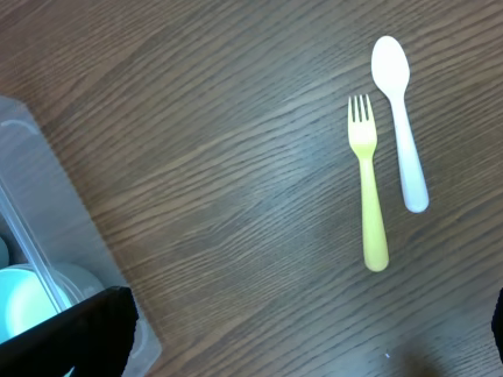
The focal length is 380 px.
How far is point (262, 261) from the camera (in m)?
0.36
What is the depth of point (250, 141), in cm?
36.2
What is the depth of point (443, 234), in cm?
34.8
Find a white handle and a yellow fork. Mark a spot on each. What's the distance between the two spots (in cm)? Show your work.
White handle: pixel (411, 172), depth ≈ 34.3 cm
Yellow fork: pixel (362, 129), depth ≈ 35.0 cm
Gap across the image ≈ 5.9 cm
Depth gap = 35.0 - 34.3 = 0.7 cm
Total distance = sqrt(gap across the image^2 + depth gap^2) = sqrt(5.9^2 + 0.7^2) = 5.9 cm
